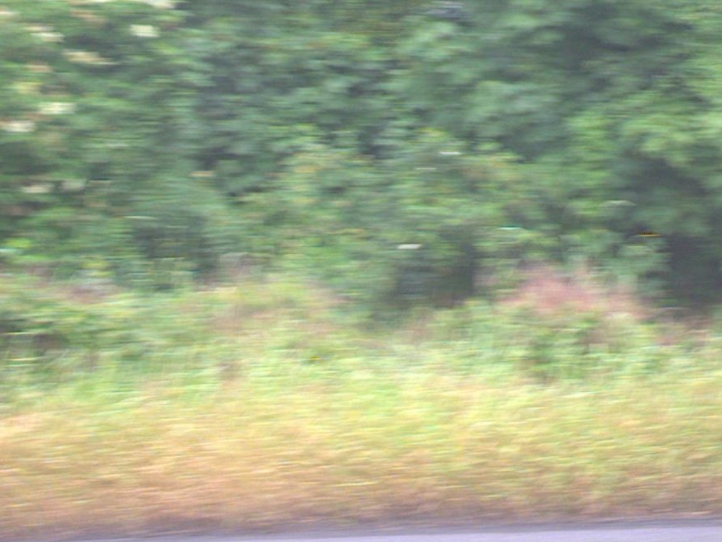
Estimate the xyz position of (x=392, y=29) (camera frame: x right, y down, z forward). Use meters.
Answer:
(0.27, -2.03, 23.75)

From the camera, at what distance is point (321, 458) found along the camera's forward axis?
1296 cm

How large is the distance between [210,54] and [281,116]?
135 centimetres

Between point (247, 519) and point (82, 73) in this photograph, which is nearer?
point (247, 519)

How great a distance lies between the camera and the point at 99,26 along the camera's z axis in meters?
21.3

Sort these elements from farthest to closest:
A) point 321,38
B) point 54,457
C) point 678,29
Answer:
1. point 321,38
2. point 678,29
3. point 54,457

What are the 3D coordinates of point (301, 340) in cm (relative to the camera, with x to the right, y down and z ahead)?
(-29, 34, 1380)

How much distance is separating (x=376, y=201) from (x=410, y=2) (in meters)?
2.66

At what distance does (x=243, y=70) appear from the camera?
74.3 feet

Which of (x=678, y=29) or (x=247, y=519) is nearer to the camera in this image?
(x=247, y=519)

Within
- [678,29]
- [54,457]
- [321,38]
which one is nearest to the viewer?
[54,457]

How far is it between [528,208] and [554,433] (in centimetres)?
695

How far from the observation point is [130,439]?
12.8 meters

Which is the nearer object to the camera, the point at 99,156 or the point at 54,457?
the point at 54,457

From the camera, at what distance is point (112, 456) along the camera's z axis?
12.8m

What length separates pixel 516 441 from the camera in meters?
13.2

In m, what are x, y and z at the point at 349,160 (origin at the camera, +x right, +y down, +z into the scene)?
(-0.08, -0.81, 20.56)

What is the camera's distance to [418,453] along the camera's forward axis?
13.1m

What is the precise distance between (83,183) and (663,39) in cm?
454

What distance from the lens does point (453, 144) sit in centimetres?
2047

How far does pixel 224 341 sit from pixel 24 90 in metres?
7.14

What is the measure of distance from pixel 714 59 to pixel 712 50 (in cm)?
7

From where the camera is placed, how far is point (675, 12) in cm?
1995
